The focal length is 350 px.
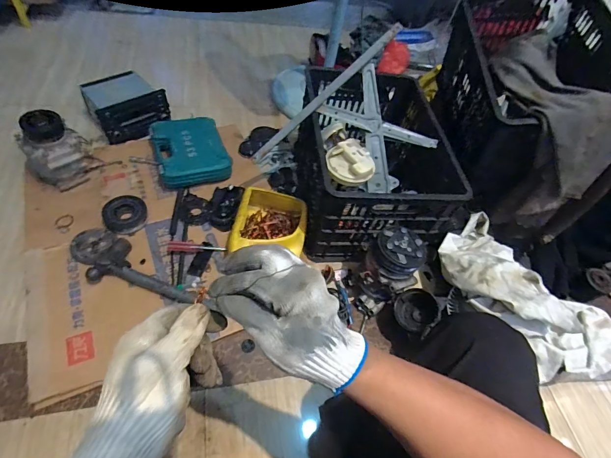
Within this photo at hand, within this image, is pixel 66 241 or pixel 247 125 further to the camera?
pixel 247 125

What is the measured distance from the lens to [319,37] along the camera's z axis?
1.389 meters

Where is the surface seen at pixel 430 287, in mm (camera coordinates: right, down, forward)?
(351, 164, 984)

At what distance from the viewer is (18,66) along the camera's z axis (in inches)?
52.71

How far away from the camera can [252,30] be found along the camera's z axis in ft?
5.282

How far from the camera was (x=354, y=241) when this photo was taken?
0.897m

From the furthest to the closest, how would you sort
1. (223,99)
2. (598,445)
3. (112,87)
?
(223,99)
(112,87)
(598,445)

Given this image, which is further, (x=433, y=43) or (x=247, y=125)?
(x=433, y=43)

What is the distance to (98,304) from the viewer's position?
0.789 meters

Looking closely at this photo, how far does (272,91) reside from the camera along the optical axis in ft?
4.453

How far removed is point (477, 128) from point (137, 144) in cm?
99.8

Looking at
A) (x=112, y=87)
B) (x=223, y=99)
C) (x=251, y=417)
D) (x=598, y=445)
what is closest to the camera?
(x=251, y=417)

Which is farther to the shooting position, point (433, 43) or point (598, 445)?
point (433, 43)

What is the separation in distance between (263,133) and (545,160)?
0.810m

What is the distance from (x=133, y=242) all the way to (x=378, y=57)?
3.501ft

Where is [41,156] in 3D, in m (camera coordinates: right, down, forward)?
(-0.671, -0.186, 0.892)

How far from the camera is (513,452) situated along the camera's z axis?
0.919 ft

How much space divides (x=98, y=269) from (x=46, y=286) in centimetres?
11.7

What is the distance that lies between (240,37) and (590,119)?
1412 mm

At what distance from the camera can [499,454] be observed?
280 mm

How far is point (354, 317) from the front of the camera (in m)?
0.875

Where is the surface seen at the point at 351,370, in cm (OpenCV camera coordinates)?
(4.0, 12.3, 30.4)

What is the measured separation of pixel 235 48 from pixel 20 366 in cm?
140.9
